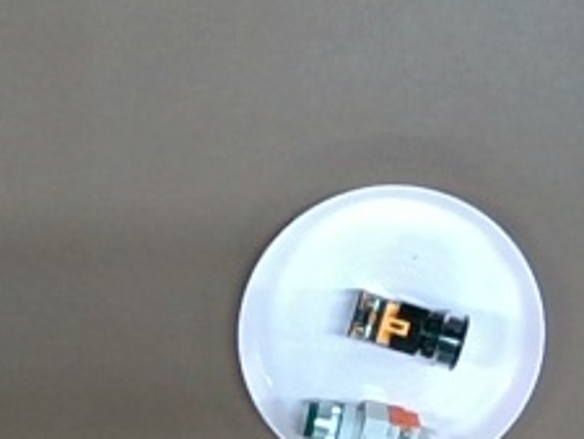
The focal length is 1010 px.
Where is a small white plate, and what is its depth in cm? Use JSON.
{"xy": [411, 242], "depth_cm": 61.0}
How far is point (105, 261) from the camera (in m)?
0.63
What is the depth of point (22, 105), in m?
0.61
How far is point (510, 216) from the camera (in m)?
0.61
